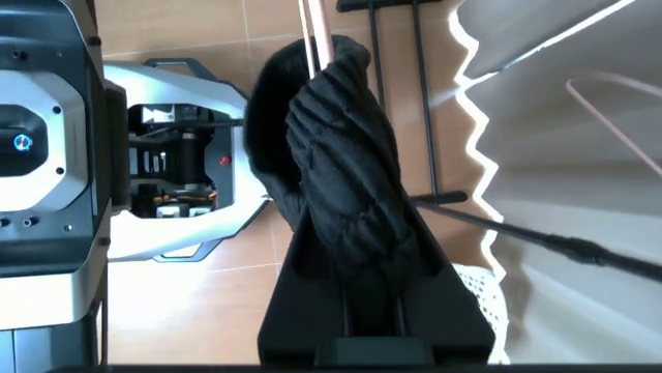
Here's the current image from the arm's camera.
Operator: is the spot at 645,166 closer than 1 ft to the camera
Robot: no
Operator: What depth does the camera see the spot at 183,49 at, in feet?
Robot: 3.9 ft.
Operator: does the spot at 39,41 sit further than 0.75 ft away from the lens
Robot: yes
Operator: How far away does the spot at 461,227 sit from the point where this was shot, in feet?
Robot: It's about 4.3 ft away.
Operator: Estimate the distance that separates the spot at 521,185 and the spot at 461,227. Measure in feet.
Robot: They're about 1.0 ft apart.
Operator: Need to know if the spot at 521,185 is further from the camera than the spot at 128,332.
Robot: no
